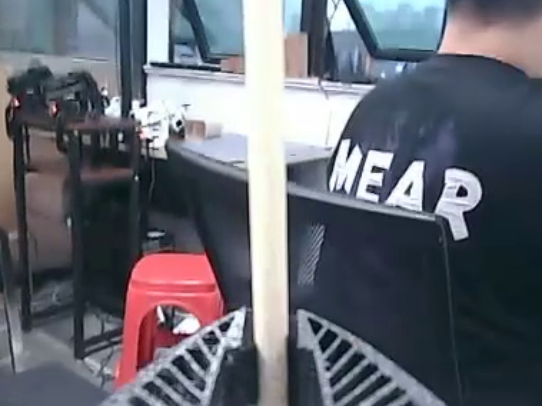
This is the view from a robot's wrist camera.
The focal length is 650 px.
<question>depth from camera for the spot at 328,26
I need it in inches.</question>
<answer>The spot at 328,26 sits about 100.6 in away.</answer>
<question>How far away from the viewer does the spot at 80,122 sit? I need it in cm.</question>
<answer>Its depth is about 220.3 cm.</answer>
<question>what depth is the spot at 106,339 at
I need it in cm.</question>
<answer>It's about 220.2 cm away.</answer>
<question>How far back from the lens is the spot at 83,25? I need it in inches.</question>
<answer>Roughly 116.9 in.</answer>
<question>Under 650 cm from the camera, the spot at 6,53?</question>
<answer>yes</answer>
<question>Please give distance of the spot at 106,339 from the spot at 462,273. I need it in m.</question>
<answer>Roughly 1.753 m in a straight line.</answer>
